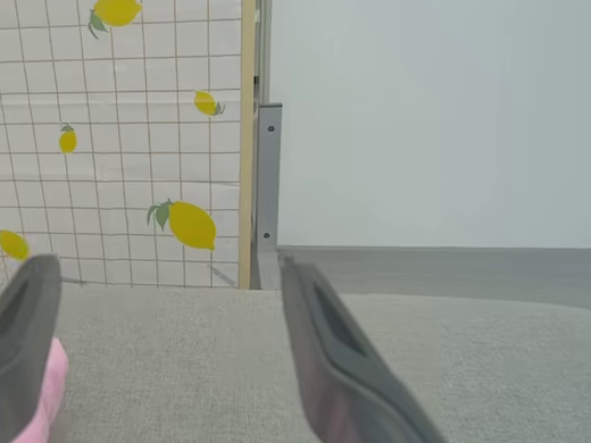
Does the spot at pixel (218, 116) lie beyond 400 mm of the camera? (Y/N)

Y

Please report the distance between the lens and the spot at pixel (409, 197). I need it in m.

The depth is 1.100 m.

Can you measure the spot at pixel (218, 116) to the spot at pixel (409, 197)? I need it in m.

About 0.408 m.

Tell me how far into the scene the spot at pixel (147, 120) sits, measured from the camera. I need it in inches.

Its depth is about 33.9 in.

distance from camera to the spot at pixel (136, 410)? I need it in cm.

Looks like 31.7 cm.

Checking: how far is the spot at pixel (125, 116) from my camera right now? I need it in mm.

I'd estimate 857 mm.

